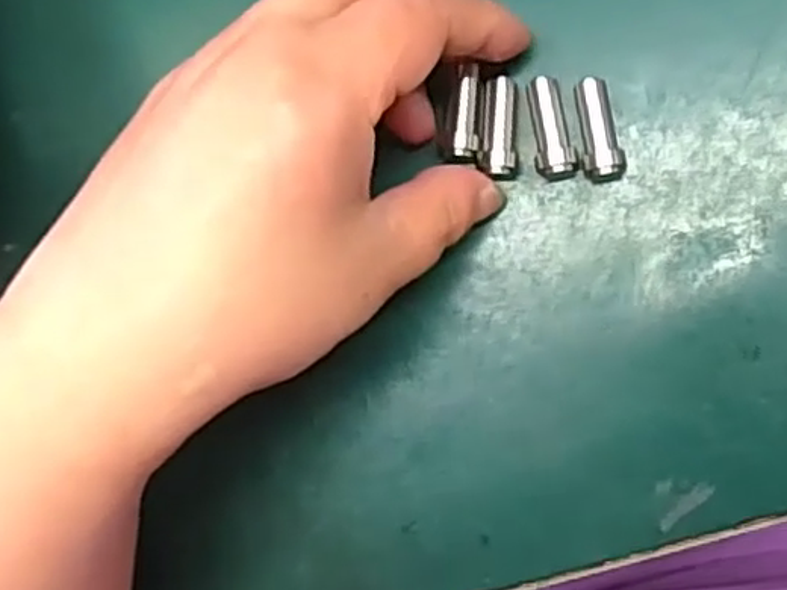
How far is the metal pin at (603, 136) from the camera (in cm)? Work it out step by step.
Edge pixels: (595, 77), (605, 183)
Real size ≈ 2.8 cm
Apparent size = √((605 - 595)² + (183 - 77)²) = 106 px
Focal length ≈ 940 px
Distance = focal length × real size / apparent size = 940 × 2.8 / 106 = 24.8 cm
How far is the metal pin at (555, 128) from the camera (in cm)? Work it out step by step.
Edge pixels: (545, 75), (558, 180)
Real size ≈ 2.8 cm
Apparent size = √((558 - 545)² + (180 - 75)²) = 106 px
Distance = focal length × real size / apparent size = 940 × 2.8 / 106 = 24.8 cm
